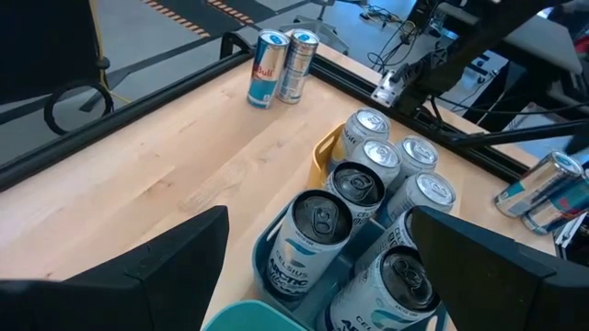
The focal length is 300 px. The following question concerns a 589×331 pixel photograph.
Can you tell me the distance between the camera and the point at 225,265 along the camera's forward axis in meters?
0.362

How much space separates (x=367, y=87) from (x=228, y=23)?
2330 millimetres

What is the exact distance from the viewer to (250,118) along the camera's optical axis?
554 mm

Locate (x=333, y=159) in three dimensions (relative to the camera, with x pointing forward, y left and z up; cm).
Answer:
(47.0, -5.8, 1.4)

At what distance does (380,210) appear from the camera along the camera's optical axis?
1.425ft

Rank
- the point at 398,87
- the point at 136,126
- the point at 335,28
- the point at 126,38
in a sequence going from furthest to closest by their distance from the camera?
the point at 335,28 → the point at 126,38 → the point at 398,87 → the point at 136,126

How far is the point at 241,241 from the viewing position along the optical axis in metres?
0.387

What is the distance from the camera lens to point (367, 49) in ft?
9.575

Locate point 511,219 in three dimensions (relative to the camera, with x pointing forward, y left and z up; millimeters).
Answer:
(564, -410, -97)

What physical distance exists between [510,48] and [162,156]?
1287 mm

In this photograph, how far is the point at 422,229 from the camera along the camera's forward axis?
0.098 metres

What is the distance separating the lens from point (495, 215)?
1.835 feet

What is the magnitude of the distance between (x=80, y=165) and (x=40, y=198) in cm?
6.1

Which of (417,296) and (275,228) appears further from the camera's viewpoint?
(275,228)

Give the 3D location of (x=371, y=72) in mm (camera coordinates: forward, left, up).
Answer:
(821, -206, 266)

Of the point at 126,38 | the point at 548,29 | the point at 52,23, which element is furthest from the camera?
the point at 126,38

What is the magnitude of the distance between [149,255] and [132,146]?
0.430 metres

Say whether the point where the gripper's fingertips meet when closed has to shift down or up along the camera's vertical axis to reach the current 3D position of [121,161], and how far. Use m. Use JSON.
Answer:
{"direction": "up", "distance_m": 0.029}

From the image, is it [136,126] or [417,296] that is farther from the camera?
[136,126]

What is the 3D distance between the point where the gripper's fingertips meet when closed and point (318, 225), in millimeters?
140

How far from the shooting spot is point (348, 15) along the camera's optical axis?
344.7 cm

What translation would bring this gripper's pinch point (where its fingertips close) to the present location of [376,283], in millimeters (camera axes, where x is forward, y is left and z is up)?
(122, -52, -71)

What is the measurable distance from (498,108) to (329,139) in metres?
1.030

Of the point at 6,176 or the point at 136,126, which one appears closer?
the point at 6,176

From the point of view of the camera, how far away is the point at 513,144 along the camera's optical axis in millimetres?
753

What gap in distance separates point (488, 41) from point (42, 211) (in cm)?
68.4

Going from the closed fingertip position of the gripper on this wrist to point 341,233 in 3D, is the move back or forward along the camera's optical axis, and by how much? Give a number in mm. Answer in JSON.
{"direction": "forward", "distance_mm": 138}
